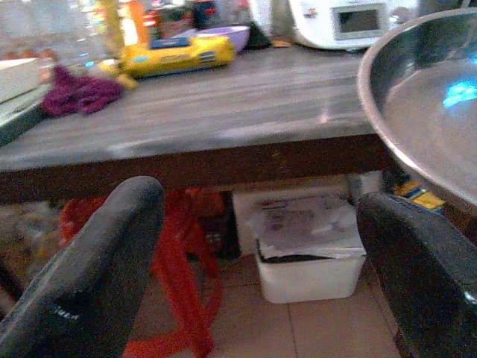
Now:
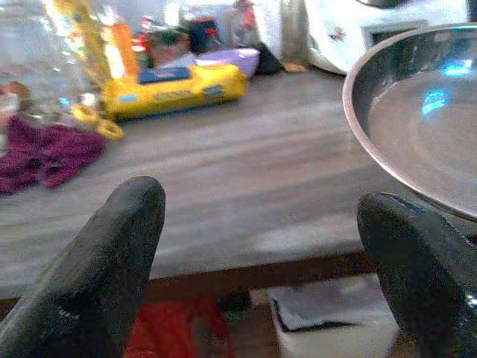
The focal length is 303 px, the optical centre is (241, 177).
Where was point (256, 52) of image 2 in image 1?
[247, 28]
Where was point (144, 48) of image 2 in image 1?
[154, 23]
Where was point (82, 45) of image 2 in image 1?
[103, 19]
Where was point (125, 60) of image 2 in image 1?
[139, 31]
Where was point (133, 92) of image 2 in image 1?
[144, 55]
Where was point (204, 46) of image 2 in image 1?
[205, 23]
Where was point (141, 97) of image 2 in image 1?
[150, 58]
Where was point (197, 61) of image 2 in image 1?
[197, 34]
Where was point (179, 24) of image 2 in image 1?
[184, 4]
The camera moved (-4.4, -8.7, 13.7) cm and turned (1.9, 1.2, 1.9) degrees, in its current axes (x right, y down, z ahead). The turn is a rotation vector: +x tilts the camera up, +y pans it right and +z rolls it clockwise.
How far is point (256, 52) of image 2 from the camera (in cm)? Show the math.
Same point in image 1: (247, 28)
Lens distortion: small
Corrected for the turn = (247, 28) rotated by (-1.9, -1.2, -1.9) degrees = (236, 40)
Shift in x = 236 - 256 = -20 px
Pixels from centre = 236 - 241 = -5 px
Depth = (focal length * move right - pixels from centre * move ahead) / shift = (303 * (-4.4) - (-5) * 13.7) / (-20) = (-1333.2 - (-68.5)) / (-20) = -1264.7 / (-20) = 63.2 cm
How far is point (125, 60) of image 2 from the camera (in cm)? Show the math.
Same point in image 1: (139, 31)
Lens distortion: small
Corrected for the turn = (139, 31) rotated by (-1.9, -1.2, -1.9) degrees = (129, 46)
Shift in y = 46 - 60 = -14 px
Pixels from centre = 46 - 177 = -131 px
Depth = (focal length * move down - pixels from centre * move ahead) / shift = (303 * (-8.7) - (-131) * 13.7) / (-14) = (-2636.1 - (-1794.7)) / (-14) = -841.4 / (-14) = 60.1 cm
